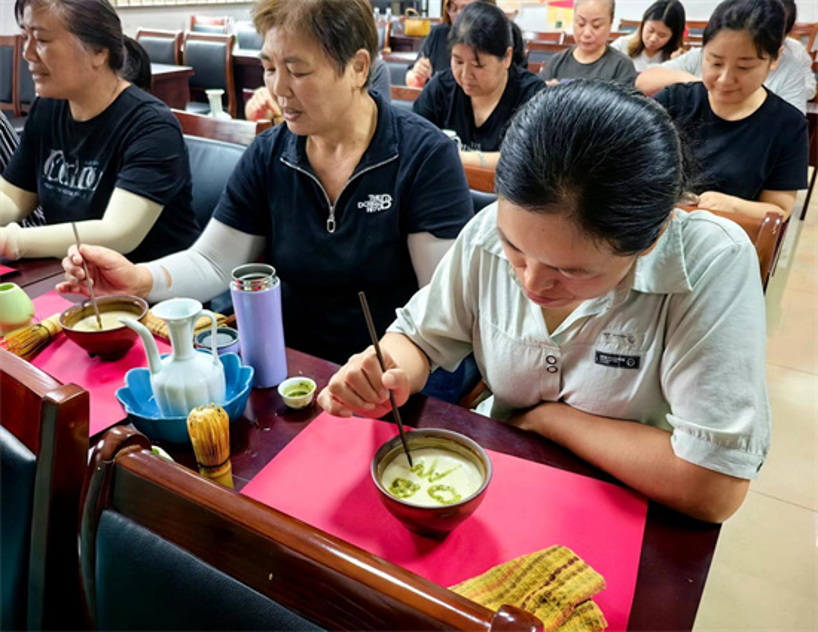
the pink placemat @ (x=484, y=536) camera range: 89.9 centimeters.
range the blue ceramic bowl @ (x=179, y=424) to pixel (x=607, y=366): 51.8 centimeters.
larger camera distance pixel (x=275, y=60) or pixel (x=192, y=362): Pixel (x=275, y=60).
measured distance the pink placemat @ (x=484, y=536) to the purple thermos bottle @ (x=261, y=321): 40.4 centimeters.
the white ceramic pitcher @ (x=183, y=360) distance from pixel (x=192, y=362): 1.1 centimeters.
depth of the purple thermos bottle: 109.8 centimeters.
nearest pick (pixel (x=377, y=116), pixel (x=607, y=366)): Pixel (x=607, y=366).
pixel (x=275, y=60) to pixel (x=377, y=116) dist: 19.4 centimeters.
